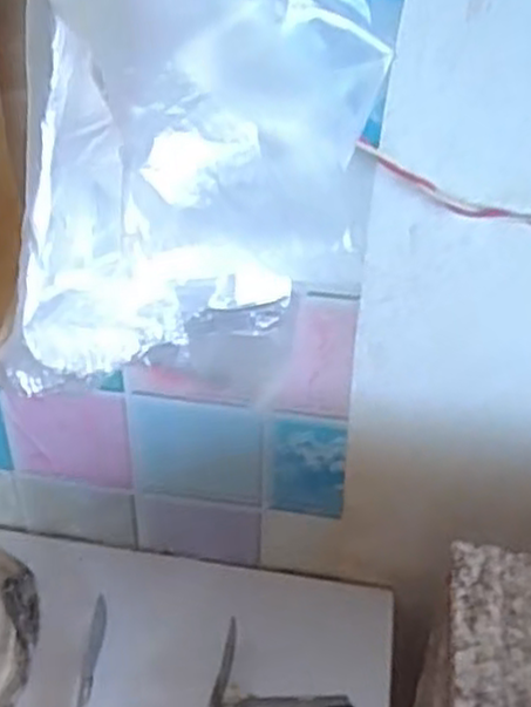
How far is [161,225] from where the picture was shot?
337 millimetres

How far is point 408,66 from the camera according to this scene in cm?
43.6

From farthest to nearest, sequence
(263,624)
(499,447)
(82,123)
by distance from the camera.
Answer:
(263,624) → (499,447) → (82,123)

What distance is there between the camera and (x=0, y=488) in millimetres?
718

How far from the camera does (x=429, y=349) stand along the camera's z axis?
55.0cm

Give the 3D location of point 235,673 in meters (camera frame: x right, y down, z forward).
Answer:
(-0.024, 0.233, 0.649)

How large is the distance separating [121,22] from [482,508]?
1.386 feet

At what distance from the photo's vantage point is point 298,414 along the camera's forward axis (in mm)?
605

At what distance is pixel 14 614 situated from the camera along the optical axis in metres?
0.666

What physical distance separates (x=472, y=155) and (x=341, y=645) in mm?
379

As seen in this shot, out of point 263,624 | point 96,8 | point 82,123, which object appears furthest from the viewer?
point 263,624

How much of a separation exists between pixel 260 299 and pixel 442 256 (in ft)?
0.342

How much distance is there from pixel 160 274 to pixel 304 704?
33.4 cm

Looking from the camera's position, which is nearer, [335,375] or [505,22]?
[505,22]

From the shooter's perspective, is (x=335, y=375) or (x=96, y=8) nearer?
(x=96, y=8)

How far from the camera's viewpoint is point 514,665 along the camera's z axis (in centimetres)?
41.7

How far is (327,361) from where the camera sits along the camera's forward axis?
0.567 meters

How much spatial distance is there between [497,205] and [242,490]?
0.293 m

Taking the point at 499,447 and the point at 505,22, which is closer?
the point at 505,22

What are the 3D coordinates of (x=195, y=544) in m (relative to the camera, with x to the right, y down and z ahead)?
(-0.058, 0.154, 0.712)

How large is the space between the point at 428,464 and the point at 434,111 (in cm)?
26.0

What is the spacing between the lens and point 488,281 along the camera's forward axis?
1.672ft

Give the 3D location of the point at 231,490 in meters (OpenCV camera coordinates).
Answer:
(-0.027, 0.103, 0.664)
